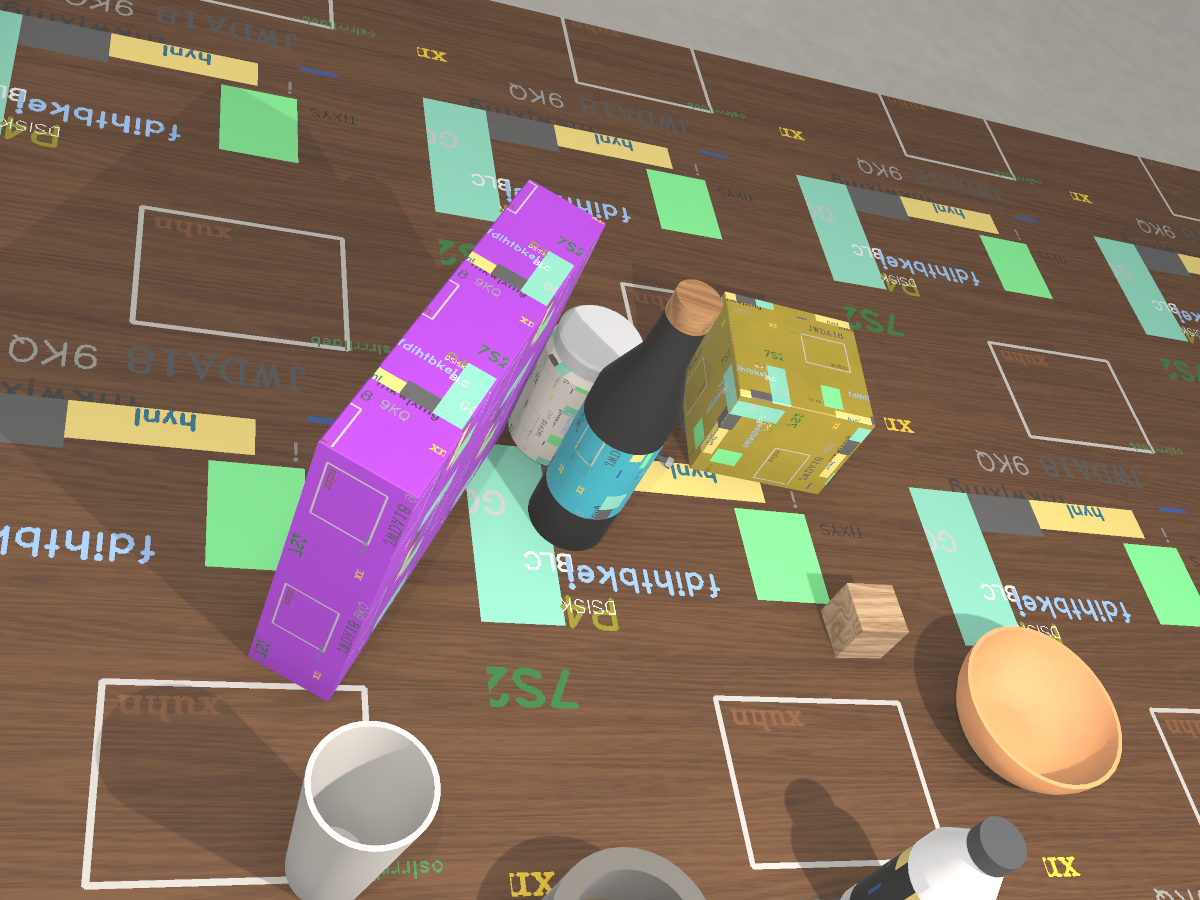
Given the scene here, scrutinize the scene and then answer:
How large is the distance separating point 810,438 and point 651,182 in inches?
13.97

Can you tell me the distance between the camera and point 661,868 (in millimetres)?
722

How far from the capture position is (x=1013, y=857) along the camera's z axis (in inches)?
27.53

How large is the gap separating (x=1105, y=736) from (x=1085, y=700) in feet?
0.102

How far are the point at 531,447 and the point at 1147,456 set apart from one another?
0.649 metres

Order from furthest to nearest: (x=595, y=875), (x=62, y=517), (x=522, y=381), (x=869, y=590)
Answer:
(x=869, y=590) → (x=522, y=381) → (x=62, y=517) → (x=595, y=875)

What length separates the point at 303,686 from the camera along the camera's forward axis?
76.0 centimetres

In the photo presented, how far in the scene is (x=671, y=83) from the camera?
1316mm

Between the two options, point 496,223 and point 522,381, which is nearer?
point 496,223

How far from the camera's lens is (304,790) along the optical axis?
2.002 ft

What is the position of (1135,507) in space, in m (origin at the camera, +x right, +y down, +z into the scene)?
(0.491, 0.053, 1.166)

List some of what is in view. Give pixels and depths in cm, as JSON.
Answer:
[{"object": "box", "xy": [417, 439], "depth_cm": 62.7}, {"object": "bottle", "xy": [948, 865], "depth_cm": 71.5}]

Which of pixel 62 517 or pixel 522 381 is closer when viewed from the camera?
pixel 62 517

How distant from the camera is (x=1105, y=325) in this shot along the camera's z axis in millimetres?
1337

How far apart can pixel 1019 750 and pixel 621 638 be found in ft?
1.028

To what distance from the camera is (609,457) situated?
81.9 cm

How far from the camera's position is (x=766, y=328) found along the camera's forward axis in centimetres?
98.0

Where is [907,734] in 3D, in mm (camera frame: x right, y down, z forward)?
(220, 203, 908)
